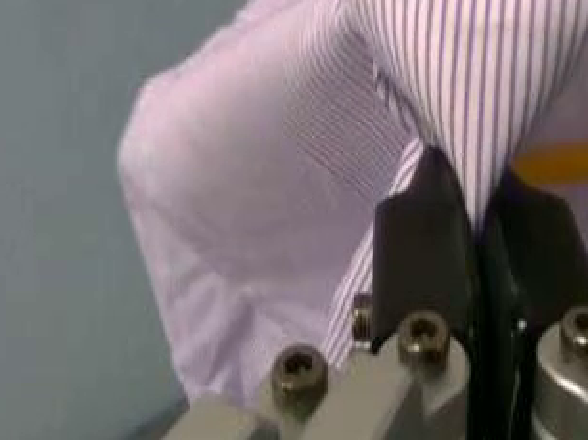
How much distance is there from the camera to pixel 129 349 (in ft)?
2.084

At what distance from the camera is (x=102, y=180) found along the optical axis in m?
0.555

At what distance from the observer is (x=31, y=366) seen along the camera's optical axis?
63.2 centimetres

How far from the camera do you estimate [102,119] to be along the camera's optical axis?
0.530m

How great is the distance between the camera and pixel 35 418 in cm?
66.1

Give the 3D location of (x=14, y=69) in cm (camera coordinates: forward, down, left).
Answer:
(51.1, -8.7, 21.0)

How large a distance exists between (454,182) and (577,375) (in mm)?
45

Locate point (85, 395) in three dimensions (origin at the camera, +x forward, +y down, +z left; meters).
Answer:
(0.653, 0.128, 0.199)

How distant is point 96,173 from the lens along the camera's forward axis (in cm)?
55.2

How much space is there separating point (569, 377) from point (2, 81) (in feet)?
1.673

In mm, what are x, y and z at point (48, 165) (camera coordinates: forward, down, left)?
(546, -34, 196)

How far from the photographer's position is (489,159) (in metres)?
0.118

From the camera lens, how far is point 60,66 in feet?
1.678

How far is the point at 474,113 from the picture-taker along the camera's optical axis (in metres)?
0.119
